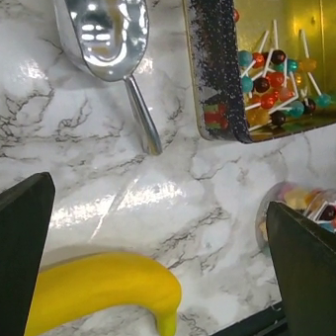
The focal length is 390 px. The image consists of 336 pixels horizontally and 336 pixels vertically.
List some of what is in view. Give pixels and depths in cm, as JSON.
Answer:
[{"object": "open gold tin", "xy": [200, 29], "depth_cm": 29.0}]

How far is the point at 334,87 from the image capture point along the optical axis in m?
0.383

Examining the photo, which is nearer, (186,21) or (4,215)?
(4,215)

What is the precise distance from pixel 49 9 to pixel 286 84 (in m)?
0.217

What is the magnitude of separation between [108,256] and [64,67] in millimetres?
131

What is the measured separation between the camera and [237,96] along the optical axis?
0.899ft

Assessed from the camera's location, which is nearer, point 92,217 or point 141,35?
point 141,35

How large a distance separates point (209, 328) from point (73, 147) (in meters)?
0.209

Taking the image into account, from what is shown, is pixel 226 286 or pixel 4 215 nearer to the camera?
pixel 4 215

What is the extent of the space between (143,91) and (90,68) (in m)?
0.063

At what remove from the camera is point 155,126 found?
300mm

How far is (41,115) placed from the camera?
0.824 ft

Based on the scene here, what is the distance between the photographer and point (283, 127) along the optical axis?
0.344 metres

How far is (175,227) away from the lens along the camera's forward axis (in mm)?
320

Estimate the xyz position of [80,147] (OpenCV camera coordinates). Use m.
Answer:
(-0.060, -0.014, 0.268)

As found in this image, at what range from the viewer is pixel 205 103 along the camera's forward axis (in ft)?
1.004

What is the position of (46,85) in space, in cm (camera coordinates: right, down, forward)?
(-7.8, -5.4, 25.1)

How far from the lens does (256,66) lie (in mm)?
332
